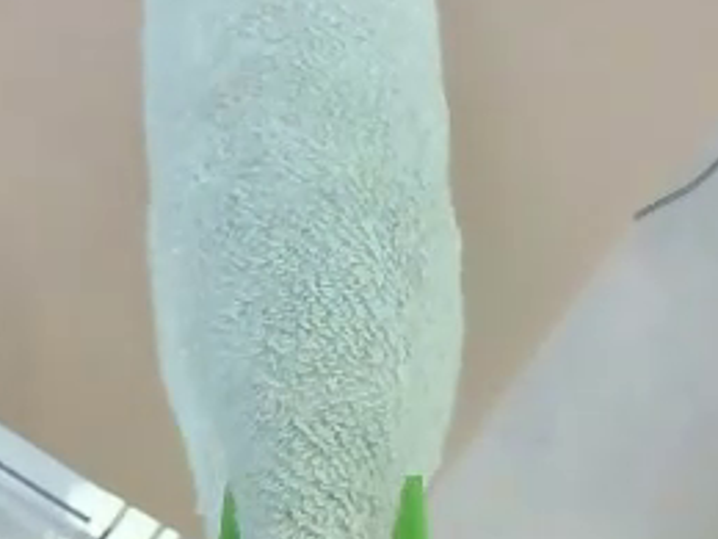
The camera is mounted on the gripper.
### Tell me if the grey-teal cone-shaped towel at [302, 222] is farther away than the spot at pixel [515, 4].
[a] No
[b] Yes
[a] No

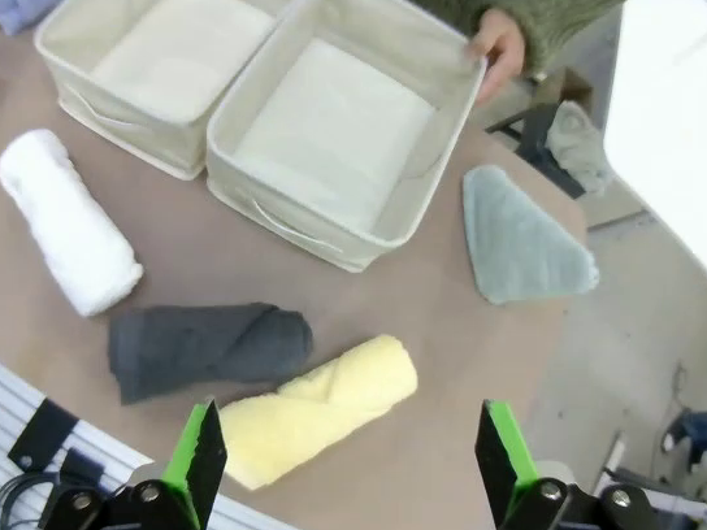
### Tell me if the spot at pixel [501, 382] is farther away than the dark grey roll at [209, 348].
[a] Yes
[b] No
[a] Yes

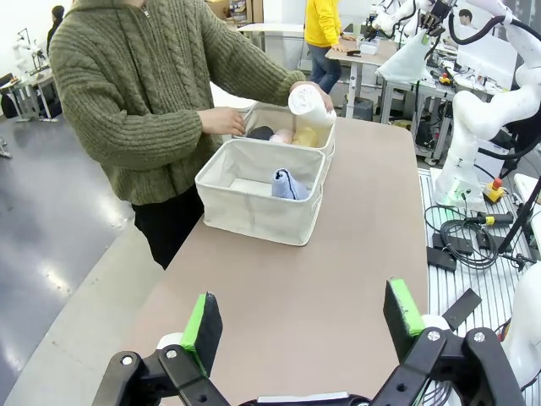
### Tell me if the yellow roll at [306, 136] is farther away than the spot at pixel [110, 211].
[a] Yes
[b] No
[b] No

